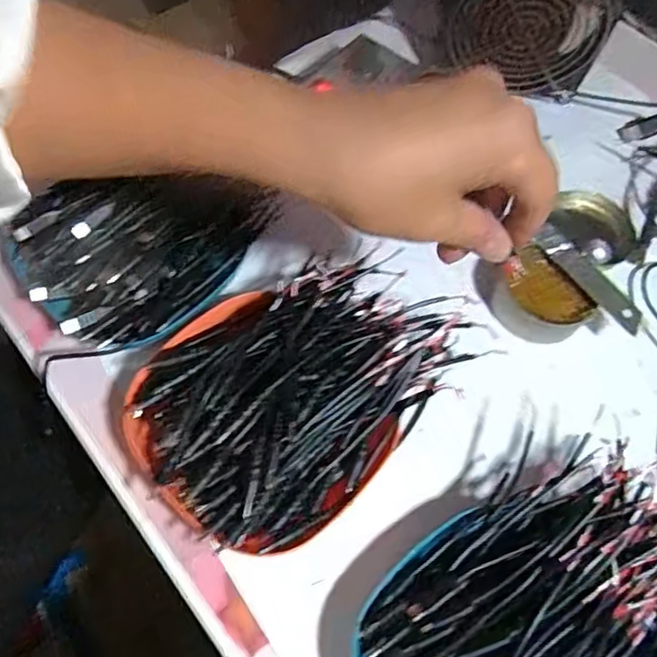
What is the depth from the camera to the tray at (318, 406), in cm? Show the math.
Opposite edges: (203, 536), (445, 296)
Real span across the line of sight ≈ 20.0 cm
Span in the image = √((445 − 203)² + (536 − 296)²) = 341 px
Focal length ≈ 620 px
Depth = focal length × real span / span in the image = 620 × 20.0 / 341 = 36.4 cm
